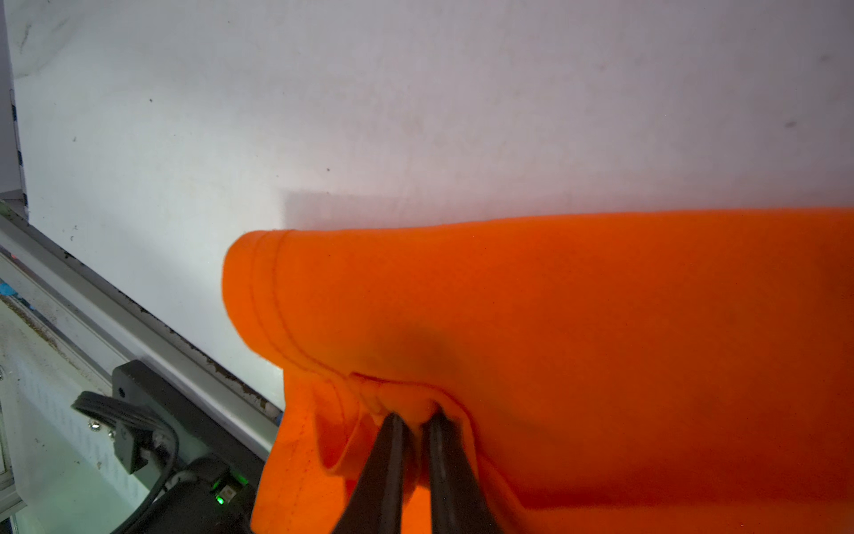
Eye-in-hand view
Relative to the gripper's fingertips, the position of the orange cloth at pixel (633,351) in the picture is higher.
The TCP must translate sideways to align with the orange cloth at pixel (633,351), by 4.6 centimetres to the right.
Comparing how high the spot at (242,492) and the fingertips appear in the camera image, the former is lower.
